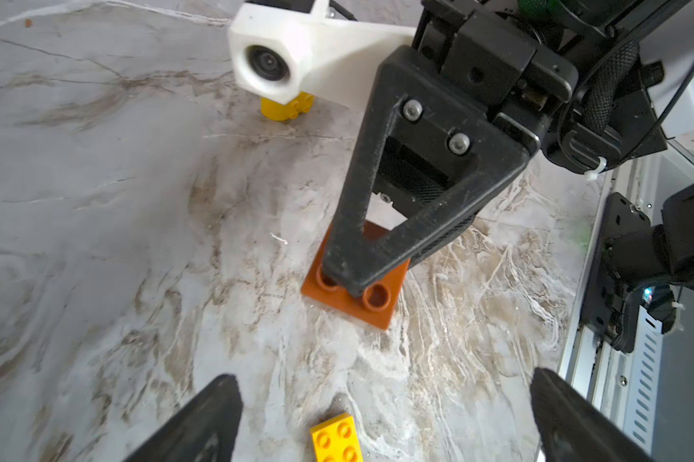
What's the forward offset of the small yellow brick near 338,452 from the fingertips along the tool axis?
about 7 centimeters
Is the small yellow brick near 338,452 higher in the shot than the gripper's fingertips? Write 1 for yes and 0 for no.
0
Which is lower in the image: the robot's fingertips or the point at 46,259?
the robot's fingertips
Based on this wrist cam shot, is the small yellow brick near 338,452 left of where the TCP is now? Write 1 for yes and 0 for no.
1
